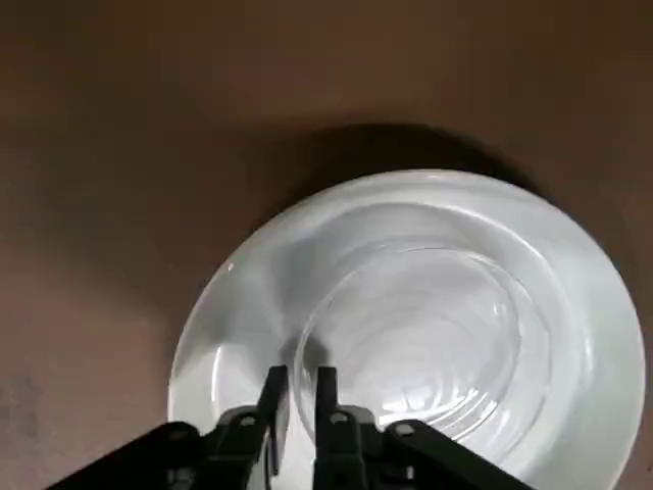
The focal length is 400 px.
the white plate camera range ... 15.2 centimeters.
